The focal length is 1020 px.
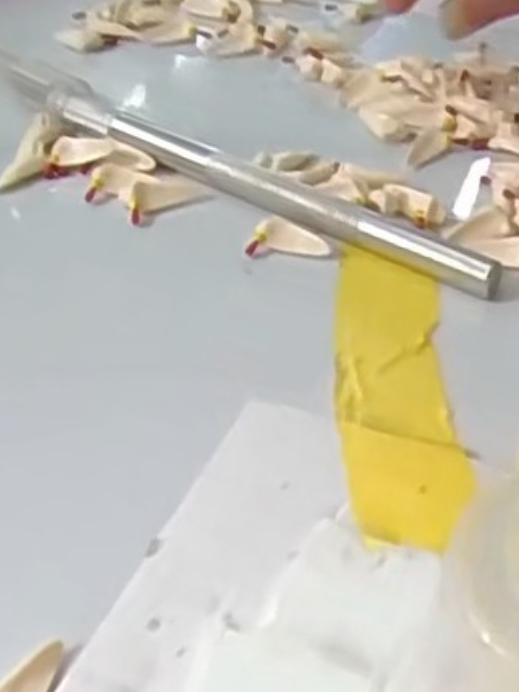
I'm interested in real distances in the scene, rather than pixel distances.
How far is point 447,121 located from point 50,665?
160 millimetres

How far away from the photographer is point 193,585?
0.148 m

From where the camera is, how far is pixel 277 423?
0.568ft

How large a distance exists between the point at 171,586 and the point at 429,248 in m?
0.089

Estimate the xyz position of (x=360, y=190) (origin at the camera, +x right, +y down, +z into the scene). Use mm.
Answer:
(22, -34, 221)

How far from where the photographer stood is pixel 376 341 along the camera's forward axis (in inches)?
7.48

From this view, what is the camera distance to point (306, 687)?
13.2cm

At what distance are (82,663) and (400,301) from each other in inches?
3.64

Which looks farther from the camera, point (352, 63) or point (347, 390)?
point (352, 63)

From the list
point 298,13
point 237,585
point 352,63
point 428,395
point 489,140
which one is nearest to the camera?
point 237,585

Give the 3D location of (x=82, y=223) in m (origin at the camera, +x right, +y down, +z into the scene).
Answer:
(-0.037, -0.026, 0.221)

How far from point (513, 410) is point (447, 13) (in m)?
0.096

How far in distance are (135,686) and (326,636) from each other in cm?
2.5

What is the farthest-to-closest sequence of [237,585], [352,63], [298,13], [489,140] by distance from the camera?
[298,13], [352,63], [489,140], [237,585]

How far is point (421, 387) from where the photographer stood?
181 millimetres

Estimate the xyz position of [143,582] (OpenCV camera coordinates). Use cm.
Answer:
(-1.6, 3.3, 14.9)

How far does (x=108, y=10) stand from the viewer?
289 mm

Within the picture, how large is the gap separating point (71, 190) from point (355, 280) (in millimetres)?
69

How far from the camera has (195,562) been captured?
151mm

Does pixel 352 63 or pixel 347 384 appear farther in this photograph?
pixel 352 63

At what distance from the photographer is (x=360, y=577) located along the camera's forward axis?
14.5cm

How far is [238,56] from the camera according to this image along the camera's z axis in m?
0.279
